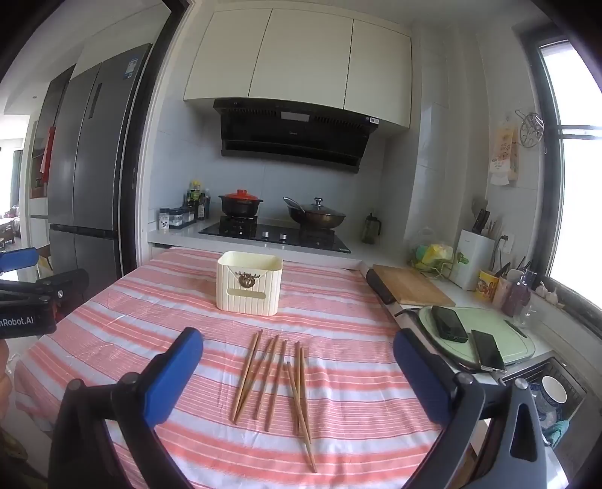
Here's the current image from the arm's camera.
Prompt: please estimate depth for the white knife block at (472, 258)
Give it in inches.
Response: 30.3 inches

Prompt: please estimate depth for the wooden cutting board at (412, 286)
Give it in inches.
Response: 27.8 inches

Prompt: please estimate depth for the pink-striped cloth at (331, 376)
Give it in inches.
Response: 15.5 inches

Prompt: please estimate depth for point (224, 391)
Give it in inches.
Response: 12.7 inches

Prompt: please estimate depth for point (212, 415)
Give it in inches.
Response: 10.6 inches

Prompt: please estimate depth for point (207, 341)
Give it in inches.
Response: 17.1 inches

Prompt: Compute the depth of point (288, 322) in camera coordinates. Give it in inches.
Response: 22.0 inches

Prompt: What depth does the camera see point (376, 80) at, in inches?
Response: 36.4 inches

